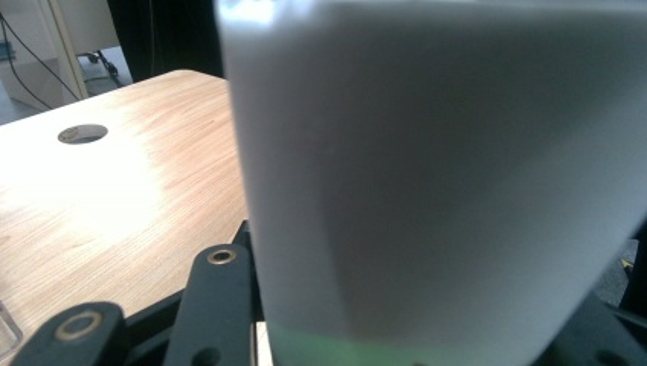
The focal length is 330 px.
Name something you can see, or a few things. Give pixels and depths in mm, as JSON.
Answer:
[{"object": "book", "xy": [434, 174], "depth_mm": 46}]

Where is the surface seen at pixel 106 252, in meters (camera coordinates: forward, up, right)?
(0.256, -0.055, -0.169)

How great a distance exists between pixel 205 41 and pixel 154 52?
27.2 cm

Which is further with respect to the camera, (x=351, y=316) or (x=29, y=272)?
(x=29, y=272)

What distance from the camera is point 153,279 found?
0.24 metres

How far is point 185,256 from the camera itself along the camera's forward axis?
0.26 meters

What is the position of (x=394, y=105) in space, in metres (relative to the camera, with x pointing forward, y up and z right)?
(0.043, 0.010, 0.009)

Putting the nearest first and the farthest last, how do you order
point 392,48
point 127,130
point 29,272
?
point 392,48
point 29,272
point 127,130

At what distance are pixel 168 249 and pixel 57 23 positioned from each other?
4.779ft

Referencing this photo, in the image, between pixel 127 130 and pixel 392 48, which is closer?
pixel 392 48

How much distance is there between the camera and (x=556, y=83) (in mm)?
40

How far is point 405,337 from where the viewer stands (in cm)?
6.1

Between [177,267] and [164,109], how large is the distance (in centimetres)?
29.2

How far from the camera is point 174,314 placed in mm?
75

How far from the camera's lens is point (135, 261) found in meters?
0.25

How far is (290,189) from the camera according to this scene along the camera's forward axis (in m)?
0.05

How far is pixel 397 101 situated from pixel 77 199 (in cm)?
34.9

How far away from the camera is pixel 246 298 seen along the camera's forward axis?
0.223ft
